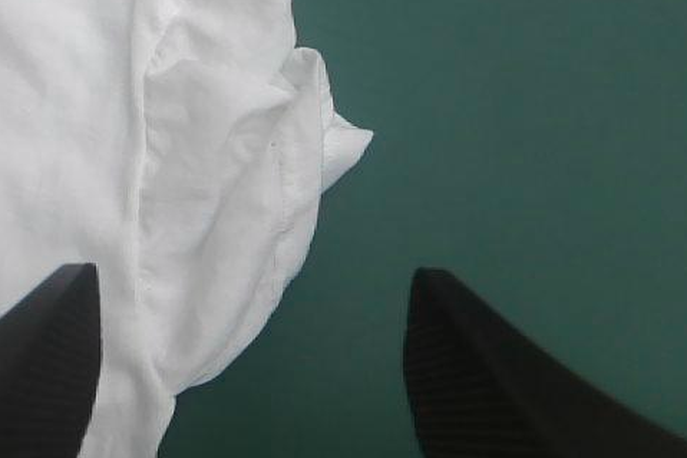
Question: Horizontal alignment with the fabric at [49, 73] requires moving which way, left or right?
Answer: left

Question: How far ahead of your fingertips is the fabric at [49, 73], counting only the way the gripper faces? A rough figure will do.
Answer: 21 cm

